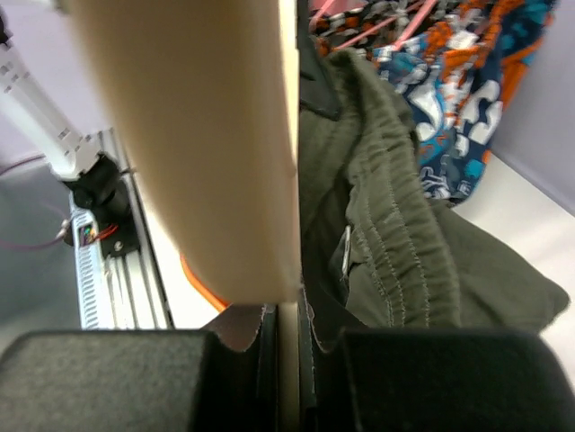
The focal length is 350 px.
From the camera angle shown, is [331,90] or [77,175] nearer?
[331,90]

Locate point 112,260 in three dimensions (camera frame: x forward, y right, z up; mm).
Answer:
(637, -325, -74)

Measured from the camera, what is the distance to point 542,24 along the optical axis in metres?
0.44

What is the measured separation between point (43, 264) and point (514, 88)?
846 millimetres

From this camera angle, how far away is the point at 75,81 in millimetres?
770

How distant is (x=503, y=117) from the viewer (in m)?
0.70

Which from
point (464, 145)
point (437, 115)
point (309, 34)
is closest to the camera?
point (309, 34)

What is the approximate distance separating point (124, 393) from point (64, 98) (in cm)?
95.0

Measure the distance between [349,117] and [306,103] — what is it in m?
0.04

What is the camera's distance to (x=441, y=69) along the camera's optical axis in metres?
0.40

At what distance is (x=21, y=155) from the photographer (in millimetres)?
825

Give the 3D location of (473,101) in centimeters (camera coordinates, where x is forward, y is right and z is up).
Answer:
(48.3, 25.2, 16.4)

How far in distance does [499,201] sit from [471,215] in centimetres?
6.9

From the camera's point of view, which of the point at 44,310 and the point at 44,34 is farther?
the point at 44,34

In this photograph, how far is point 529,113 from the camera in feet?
2.12

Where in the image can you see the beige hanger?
[198, 135]

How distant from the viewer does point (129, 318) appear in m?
0.57

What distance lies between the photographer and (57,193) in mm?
751
